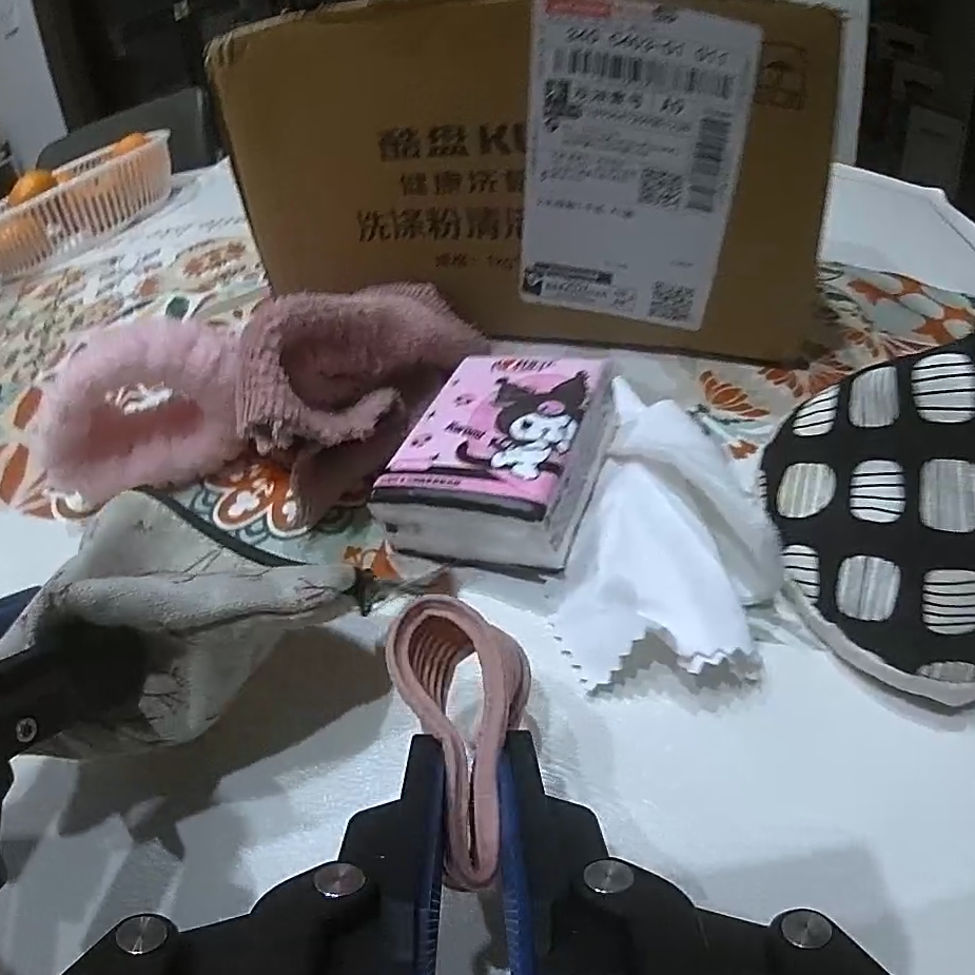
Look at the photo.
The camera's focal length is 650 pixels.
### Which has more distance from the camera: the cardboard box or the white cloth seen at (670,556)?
the cardboard box

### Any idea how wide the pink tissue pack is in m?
0.056 m

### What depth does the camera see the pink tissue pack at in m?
0.166 m

